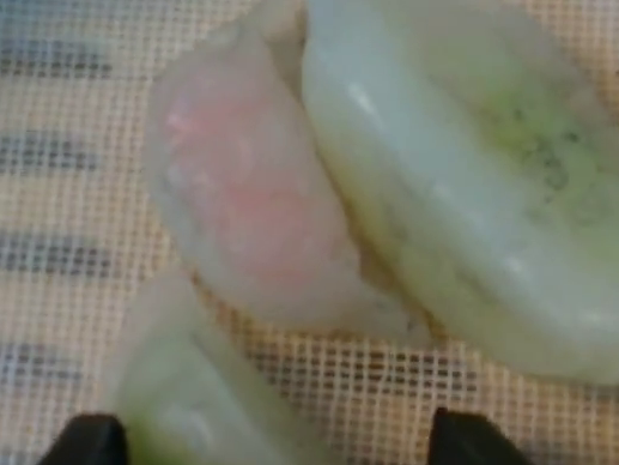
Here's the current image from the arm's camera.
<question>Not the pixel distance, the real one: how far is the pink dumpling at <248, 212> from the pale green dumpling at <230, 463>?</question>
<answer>2.6 centimeters or so.</answer>
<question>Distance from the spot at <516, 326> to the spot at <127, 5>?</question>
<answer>roughly 6.4 centimeters</answer>
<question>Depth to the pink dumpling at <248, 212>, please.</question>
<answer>Depth: 11.5 centimeters.</answer>
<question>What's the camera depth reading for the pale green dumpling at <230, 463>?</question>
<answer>Looks like 10.8 centimeters.</answer>
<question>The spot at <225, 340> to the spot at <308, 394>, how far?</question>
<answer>Close to 1.1 centimeters.</answer>
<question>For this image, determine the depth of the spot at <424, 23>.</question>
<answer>The depth is 11.8 centimeters.</answer>
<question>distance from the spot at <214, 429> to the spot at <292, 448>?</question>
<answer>I get 0.8 centimeters.</answer>
